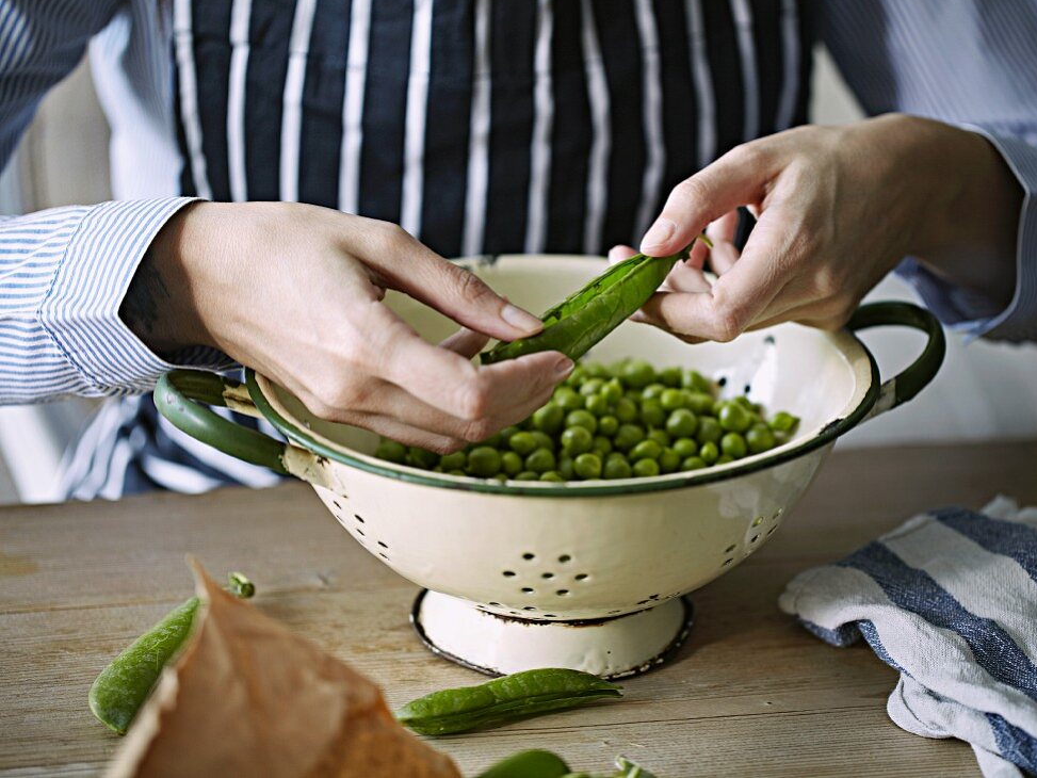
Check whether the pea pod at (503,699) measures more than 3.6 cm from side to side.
No.

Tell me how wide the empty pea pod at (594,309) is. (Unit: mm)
21 mm

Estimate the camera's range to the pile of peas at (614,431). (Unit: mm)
Somewhere near 718 mm.

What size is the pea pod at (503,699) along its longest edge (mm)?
Estimated 87 mm.

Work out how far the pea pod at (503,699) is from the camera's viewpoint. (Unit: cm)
I'd estimate 63.4 cm.

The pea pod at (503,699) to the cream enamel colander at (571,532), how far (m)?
About 0.078 m apart.

